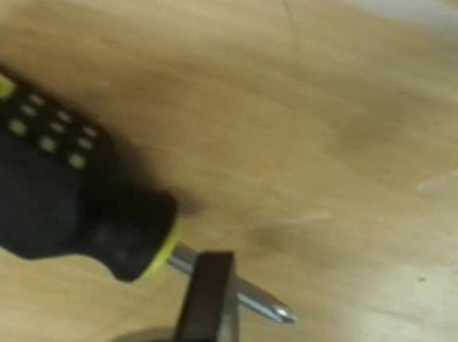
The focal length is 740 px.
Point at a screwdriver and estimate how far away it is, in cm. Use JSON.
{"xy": [6, 165], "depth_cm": 14.7}
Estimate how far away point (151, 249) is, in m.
0.172
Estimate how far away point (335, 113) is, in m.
0.180
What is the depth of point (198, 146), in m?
0.183
